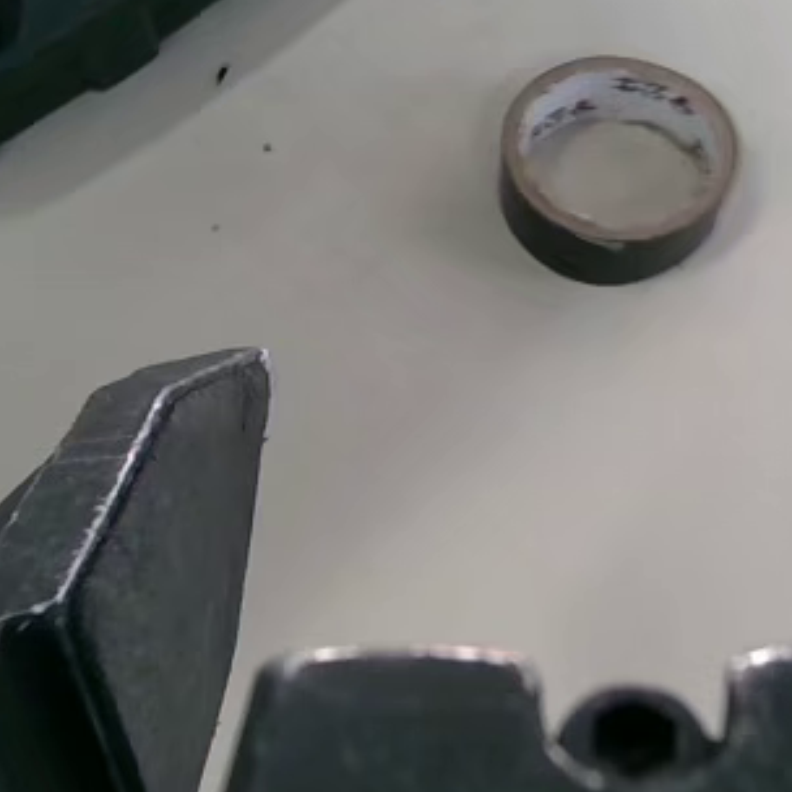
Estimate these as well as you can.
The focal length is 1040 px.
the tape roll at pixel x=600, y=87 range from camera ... 22.0 centimetres
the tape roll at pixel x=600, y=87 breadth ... 4.8 centimetres
